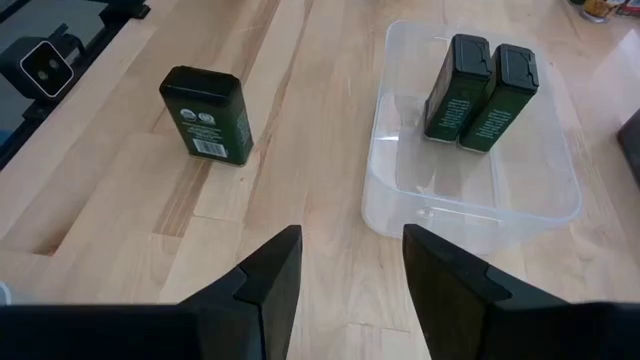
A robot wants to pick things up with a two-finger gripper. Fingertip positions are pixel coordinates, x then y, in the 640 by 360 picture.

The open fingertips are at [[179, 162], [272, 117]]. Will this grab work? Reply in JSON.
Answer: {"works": false, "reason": "slips"}

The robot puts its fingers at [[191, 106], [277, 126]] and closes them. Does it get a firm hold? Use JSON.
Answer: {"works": false, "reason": "finger_hits_object"}

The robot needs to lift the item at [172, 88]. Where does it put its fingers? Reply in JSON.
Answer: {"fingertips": [[159, 131], [248, 90]]}

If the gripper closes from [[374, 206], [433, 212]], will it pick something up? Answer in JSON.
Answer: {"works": false, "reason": "finger_hits_object"}

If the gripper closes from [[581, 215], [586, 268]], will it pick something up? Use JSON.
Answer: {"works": false, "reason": "slips"}

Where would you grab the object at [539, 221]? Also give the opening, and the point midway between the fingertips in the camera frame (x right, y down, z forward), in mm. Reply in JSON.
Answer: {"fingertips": [[453, 250], [463, 198]], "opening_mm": 44, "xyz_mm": [98, 30, 229]}

